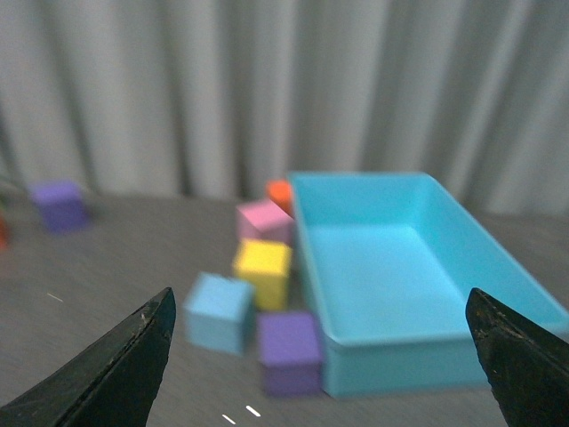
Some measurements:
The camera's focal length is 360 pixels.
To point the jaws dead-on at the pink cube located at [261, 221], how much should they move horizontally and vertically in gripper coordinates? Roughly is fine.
It's 4 centimetres left and 18 centimetres down in the gripper's frame.

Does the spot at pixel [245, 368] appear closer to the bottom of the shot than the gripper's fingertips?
Yes.

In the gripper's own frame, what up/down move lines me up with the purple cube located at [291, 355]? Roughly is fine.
Shift 21 centimetres down.

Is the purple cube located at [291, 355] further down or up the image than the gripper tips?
In the image, the purple cube located at [291, 355] appears further down.

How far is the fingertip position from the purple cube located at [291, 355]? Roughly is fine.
Distance is 25 centimetres.

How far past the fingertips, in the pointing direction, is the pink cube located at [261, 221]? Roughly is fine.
I'd say 34 centimetres.

